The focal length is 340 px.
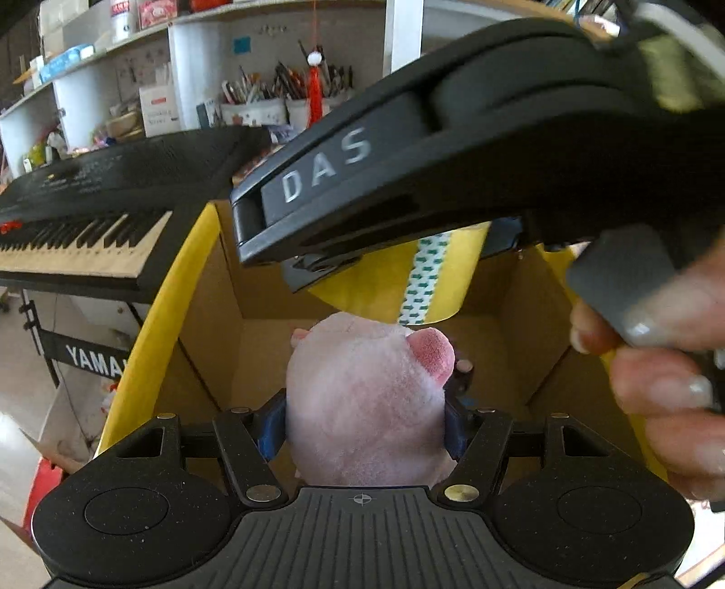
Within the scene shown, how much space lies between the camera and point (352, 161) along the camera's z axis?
67 mm

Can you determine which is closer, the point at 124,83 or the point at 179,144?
the point at 179,144

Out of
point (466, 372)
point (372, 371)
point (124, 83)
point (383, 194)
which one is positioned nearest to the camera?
point (383, 194)

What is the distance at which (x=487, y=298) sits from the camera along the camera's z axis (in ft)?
0.921

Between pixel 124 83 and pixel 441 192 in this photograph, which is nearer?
pixel 441 192

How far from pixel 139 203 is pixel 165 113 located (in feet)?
0.960

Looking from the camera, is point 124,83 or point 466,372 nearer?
point 466,372

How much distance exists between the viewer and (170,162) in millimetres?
443

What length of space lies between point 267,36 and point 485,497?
86.9cm

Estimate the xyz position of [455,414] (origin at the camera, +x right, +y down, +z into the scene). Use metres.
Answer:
(0.030, 0.034, 0.106)

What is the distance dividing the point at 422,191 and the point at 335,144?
0.072 feet

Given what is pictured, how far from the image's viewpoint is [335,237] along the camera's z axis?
0.285ft

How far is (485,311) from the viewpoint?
29.3 centimetres

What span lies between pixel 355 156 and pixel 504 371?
24.1 cm

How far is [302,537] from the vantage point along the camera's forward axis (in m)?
0.048

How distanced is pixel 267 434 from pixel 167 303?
0.090 metres

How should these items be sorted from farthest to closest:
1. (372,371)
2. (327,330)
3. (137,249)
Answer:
1. (137,249)
2. (327,330)
3. (372,371)

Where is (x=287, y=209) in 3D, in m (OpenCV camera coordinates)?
(-0.019, -0.026, 0.082)

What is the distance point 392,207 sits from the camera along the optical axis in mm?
74

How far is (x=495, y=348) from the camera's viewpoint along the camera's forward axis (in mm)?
275

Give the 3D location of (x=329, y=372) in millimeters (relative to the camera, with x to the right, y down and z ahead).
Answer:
(-12, 20, 113)

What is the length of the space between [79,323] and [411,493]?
1.427 m

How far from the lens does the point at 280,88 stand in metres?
0.556
